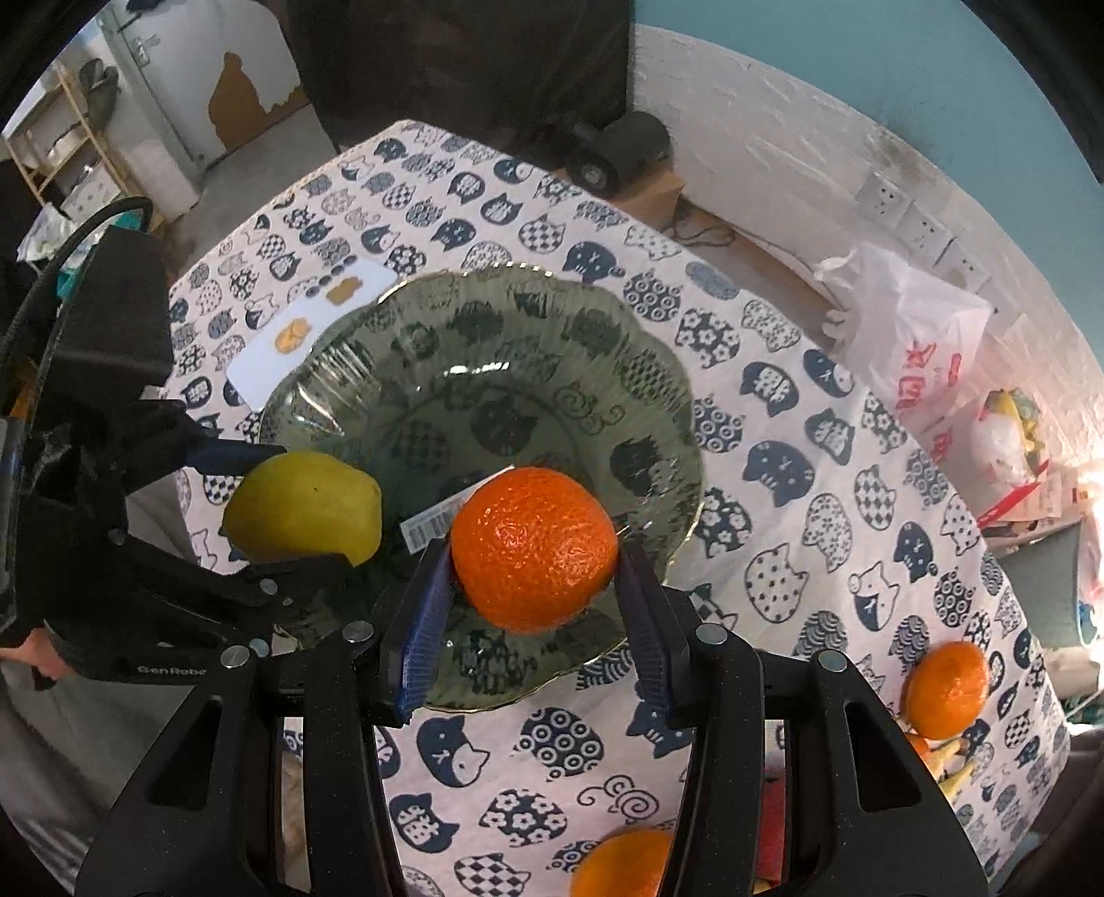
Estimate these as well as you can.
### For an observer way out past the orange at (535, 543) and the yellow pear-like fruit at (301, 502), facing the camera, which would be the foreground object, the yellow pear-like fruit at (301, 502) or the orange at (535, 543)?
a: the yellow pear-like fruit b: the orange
a: the yellow pear-like fruit

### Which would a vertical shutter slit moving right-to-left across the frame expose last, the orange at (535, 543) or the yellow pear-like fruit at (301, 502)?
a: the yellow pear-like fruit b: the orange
a: the yellow pear-like fruit

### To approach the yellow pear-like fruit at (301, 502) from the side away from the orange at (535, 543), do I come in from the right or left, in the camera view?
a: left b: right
a: left

